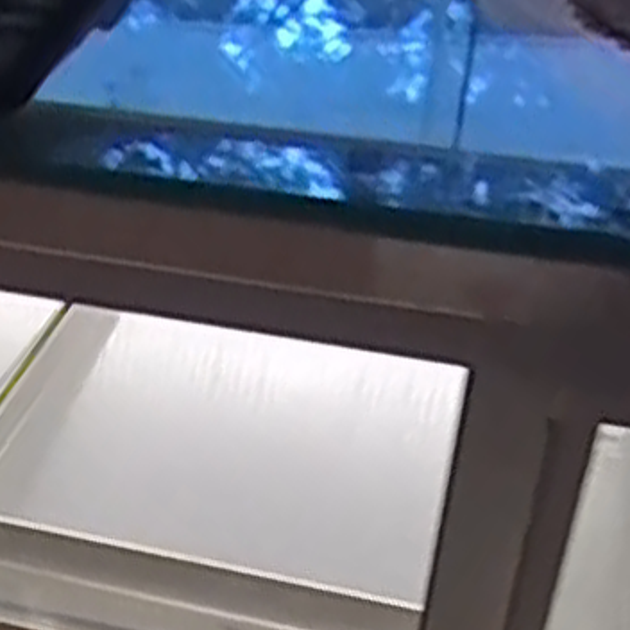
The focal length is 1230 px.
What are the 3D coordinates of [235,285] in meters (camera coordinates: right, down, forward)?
(-0.023, -0.008, 0.354)

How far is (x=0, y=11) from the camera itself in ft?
1.258

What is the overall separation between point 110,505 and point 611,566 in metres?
0.295

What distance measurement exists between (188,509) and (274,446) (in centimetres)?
9.8

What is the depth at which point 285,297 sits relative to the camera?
35.1 cm

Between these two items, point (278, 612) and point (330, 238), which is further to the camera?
point (278, 612)

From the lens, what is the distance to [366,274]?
0.338m

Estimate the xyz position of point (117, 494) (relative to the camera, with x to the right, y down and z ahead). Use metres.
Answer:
(-0.120, 0.109, 0.731)

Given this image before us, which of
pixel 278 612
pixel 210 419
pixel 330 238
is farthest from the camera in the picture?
pixel 210 419

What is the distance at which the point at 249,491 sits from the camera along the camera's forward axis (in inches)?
26.15

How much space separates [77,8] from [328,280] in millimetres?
124

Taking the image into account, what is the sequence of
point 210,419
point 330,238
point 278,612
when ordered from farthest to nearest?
1. point 210,419
2. point 278,612
3. point 330,238

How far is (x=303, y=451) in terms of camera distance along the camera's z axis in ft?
2.024

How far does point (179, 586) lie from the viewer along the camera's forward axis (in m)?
0.552

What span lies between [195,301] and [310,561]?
333mm

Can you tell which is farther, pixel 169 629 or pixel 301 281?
pixel 169 629

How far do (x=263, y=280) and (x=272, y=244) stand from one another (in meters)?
0.012

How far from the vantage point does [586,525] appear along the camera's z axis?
616 mm

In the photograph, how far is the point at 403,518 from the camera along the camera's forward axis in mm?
596

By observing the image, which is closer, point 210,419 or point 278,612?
point 278,612

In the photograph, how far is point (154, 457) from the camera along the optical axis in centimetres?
69.7

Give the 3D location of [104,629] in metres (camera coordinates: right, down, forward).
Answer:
(-0.099, 0.149, 0.564)

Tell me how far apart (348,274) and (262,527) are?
35.9 cm
